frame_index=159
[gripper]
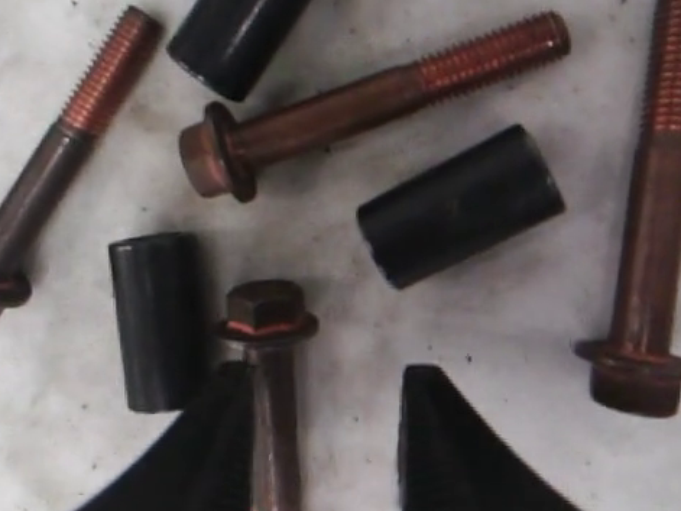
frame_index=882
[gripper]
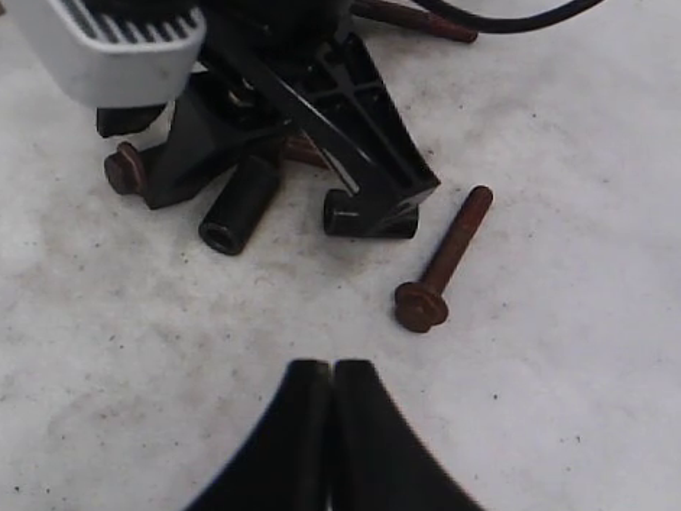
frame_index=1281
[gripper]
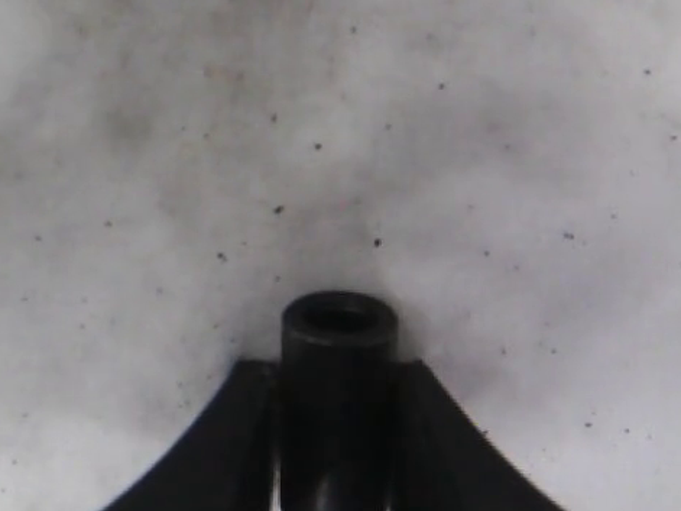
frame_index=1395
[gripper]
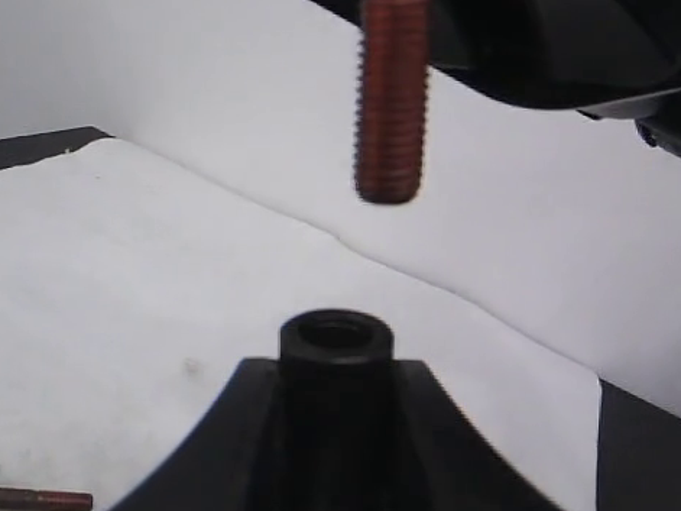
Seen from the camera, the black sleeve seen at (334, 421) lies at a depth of 4.1 inches.
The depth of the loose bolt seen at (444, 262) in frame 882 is 10.6 inches.
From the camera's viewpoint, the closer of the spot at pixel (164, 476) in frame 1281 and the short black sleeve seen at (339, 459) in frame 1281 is the spot at pixel (164, 476) in frame 1281.
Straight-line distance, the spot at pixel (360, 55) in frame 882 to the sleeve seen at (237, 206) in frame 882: 2.9 inches.
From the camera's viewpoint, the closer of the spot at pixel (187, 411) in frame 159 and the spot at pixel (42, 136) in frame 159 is the spot at pixel (187, 411) in frame 159.
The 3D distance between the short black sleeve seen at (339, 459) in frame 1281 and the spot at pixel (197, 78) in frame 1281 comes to 2.3 inches.
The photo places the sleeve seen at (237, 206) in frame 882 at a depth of 10.0 inches.
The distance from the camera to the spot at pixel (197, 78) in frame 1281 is 3.8 inches.
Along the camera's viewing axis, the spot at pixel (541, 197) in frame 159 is 4.9 inches out.
